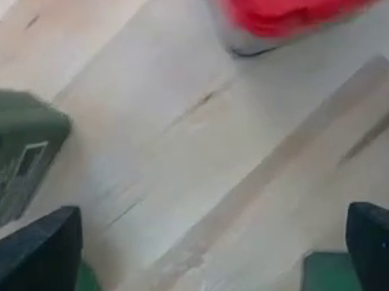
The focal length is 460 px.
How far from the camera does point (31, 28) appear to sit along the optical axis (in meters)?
0.204

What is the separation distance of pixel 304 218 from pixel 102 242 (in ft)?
0.310

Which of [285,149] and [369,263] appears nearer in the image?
[369,263]

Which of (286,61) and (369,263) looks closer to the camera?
(369,263)

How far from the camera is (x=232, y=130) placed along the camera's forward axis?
20.7cm

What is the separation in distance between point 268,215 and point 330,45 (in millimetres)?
80

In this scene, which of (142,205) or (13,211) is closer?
(13,211)

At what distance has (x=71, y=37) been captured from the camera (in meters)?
0.204

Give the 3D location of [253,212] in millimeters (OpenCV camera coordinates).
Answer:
(27, 31, 211)

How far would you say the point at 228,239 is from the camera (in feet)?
0.699

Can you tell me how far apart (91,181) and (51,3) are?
3.28 inches

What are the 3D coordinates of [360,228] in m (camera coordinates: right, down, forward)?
(0.035, 0.018, 0.101)

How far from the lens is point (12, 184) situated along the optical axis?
166 mm

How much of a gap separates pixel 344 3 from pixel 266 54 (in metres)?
0.080

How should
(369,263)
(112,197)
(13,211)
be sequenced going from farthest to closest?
(112,197), (13,211), (369,263)

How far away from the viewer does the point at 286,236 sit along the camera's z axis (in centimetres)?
21.2

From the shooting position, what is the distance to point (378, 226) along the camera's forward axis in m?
0.093

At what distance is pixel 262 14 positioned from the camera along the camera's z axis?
123mm

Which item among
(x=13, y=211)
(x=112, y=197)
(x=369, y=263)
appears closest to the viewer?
(x=369, y=263)

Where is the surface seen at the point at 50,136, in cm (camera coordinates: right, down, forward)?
(-5.8, -0.4, 18.1)

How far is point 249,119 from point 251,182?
0.029 meters

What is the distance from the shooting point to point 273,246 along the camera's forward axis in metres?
0.213
